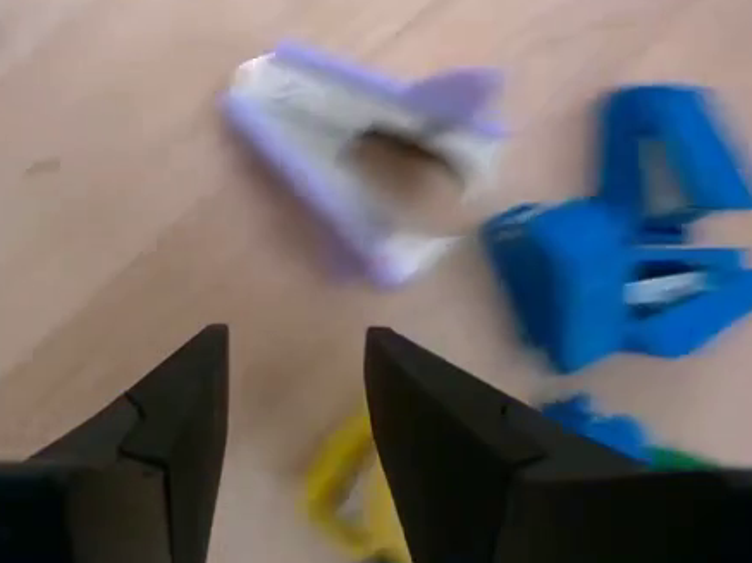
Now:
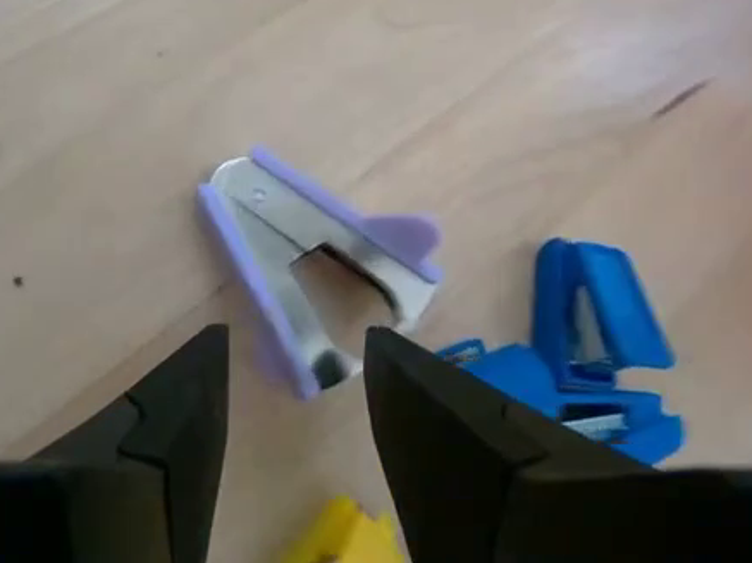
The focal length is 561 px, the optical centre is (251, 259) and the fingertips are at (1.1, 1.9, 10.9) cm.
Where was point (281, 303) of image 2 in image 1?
[329, 194]
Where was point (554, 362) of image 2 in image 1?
[626, 217]
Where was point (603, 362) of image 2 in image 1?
[683, 211]
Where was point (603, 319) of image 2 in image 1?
[683, 164]
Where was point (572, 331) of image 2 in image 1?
[646, 182]
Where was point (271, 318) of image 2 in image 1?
[321, 209]
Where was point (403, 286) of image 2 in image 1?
[462, 152]
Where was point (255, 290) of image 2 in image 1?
[298, 186]
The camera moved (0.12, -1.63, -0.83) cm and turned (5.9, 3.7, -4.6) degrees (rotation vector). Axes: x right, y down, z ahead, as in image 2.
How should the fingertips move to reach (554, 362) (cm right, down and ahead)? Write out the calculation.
Match in image 1: (626, 217)
Lens distortion: small
Without the rotation = (626, 217) rotated by (-5.9, -3.7, 4.6) degrees = (576, 303)
Disparity in y = 303 - 362 = -59 px
Pixels from centre = 303 - 259 = 44 px
Depth = (focal length · move down - pixels from centre · move ahead) / disparity = (561 · (-1.63) - 44 · (-0.83)) / (-59) = (-914.43 - (-36.52)) / (-59) = -877.91 / (-59) = 14.9 cm
Right of the camera = (x - centre x) · depth / focal length = (554 - 251) · 14.9 / 561 = 8.0 cm
Down from the camera = (y - centre y) · depth / focal length = (362 - 259) · 14.9 / 561 = 2.7 cm
Offset = (right, down, depth) - fingertips = (8.0, 2.7, 14.9) - (1.1, 1.9, 10.9) = (6.9, 0.8, 4.0) cm
Between the fingers? no
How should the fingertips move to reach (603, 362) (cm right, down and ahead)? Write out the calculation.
Match in image 1: (683, 211)
Lens distortion: small
Without the rotation = (683, 211) rotated by (-5.9, -3.7, 4.6) degrees = (628, 301)
Disparity in y = 301 - 362 = -61 px
Pixels from centre = 301 - 259 = 42 px
Depth = (focal length · move down - pixels from centre · move ahead) / disparity = (561 · (-1.63) - 42 · (-0.83)) / (-61) = (-914.43 - (-34.86)) / (-61) = -879.57 / (-61) = 14.4 cm
Right of the camera = (x - centre x) · depth / focal length = (603 - 251) · 14.4 / 561 = 9.0 cm
Down from the camera = (y - centre y) · depth / focal length = (362 - 259) · 14.4 / 561 = 2.6 cm
Offset = (right, down, depth) - fingertips = (9.0, 2.6, 14.4) - (1.1, 1.9, 10.9) = (7.9, 0.7, 3.5) cm
Between the fingers? no
